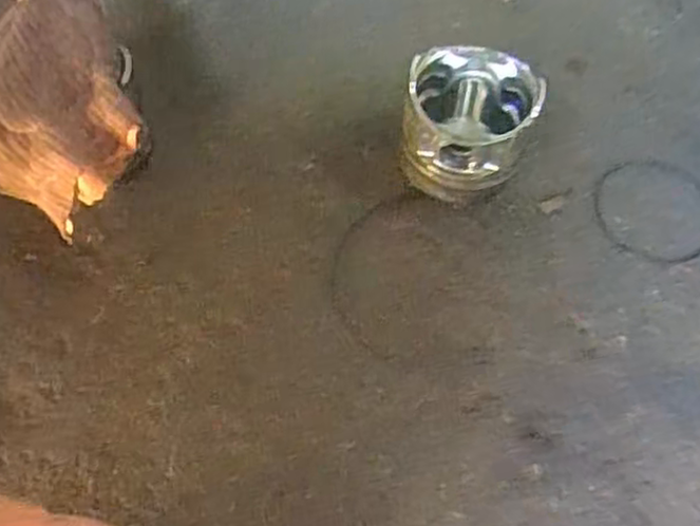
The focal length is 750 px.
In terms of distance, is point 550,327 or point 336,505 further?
point 550,327

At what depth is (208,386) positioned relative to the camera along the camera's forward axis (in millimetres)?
508

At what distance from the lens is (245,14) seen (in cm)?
71.1

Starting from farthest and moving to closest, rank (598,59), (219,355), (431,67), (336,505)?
(598,59)
(431,67)
(219,355)
(336,505)

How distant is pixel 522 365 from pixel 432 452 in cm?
9.1

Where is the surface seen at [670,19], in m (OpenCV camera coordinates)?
(0.292, -0.221, 0.693)

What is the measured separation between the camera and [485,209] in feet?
1.90

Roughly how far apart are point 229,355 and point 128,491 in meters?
0.11

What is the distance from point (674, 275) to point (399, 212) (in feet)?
0.69

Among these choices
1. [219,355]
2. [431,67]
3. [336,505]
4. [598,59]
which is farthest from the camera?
[598,59]

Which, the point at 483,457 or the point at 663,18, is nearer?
the point at 483,457

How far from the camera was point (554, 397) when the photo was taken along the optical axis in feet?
1.69

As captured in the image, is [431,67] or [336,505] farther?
[431,67]

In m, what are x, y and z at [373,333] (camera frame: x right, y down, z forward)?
(0.016, 0.049, 0.525)

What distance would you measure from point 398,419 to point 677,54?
42.2 centimetres

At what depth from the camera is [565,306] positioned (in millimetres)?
550

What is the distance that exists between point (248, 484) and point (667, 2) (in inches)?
22.45

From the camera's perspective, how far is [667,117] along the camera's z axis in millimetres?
634

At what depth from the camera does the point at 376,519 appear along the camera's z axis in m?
0.47

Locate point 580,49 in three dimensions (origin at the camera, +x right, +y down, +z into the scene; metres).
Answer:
(0.202, -0.187, 0.667)

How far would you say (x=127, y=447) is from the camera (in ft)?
1.59

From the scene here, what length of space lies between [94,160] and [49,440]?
0.19m

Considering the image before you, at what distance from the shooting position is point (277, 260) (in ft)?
1.82
